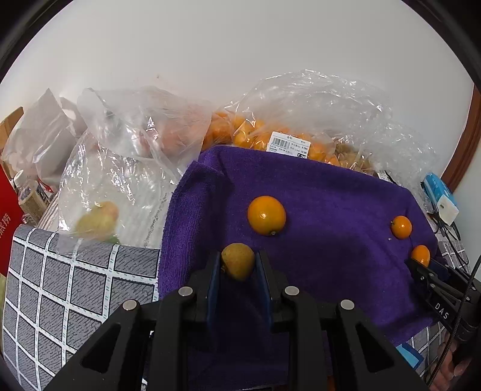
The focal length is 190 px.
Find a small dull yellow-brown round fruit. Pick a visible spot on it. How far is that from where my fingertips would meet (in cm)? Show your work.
Where the fingertips would meet: at (237, 257), depth ≈ 13.1 cm
Small dull yellow-brown round fruit: at (237, 255), depth ≈ 11.3 cm
Forward = object depth - fingertip depth = 11.3 - 13.1 = -1.8 cm
Right of the fingertips ≈ 0.0 cm
Down from the fingertips ≈ -0.6 cm
Straight-line distance = √(forward² + right² + down²) = √((-1.8)² + 0.0² + (-0.6)²) = 1.9 cm
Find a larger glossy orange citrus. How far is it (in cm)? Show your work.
Pixel: (266, 213)
Edges: (266, 195), (266, 235)
Apparent size = 235 - 195 = 40 px
True size ≈ 3.3 cm
Depth = focal length · true size / apparent size = 190 · 3.3 / 40 = 15.7 cm
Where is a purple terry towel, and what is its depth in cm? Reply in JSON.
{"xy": [336, 249], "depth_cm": 15.9}
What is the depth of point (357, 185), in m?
0.210
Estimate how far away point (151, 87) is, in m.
0.181
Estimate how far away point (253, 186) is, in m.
0.196
